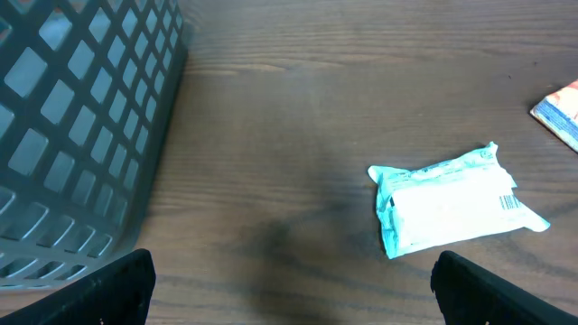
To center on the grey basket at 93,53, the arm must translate left.
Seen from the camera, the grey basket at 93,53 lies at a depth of 0.199 m.
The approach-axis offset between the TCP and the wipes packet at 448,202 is 0.129 m.
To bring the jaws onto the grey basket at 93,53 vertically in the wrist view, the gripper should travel 0.052 m up.
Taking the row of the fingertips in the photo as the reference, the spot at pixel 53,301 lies below it.
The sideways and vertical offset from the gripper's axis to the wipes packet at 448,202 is 0.128 m right and 0.062 m down.
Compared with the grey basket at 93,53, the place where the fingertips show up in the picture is lower.
